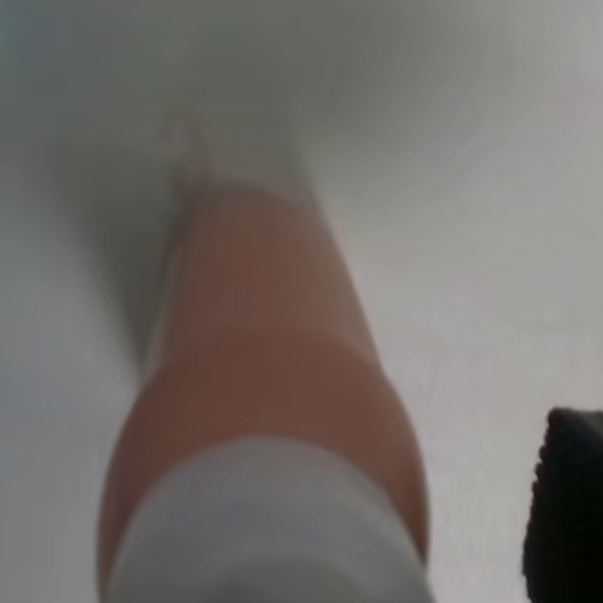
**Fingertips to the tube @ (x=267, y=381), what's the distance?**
It's 2.3 centimetres.

